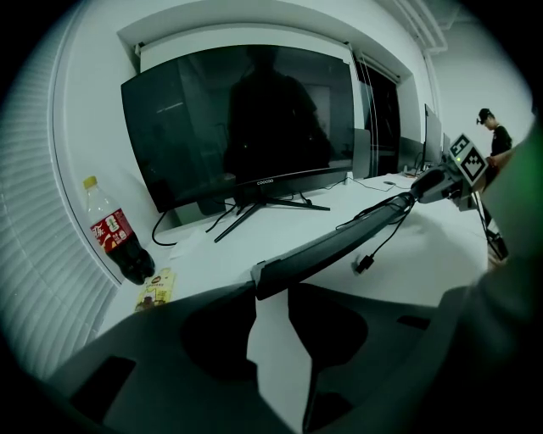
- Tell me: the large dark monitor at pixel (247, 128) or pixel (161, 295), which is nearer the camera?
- That would be pixel (161, 295).
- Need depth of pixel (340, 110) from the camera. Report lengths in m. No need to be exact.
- Roughly 0.28 meters from the viewpoint.
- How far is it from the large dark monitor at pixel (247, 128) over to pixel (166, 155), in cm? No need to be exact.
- Roughly 21 centimeters.
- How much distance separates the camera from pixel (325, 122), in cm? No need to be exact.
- About 29 centimeters from the camera.
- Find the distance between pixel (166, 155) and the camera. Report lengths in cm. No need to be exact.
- Pixel (166, 155) sits about 24 centimeters away.
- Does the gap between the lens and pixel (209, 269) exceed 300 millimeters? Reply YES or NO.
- NO
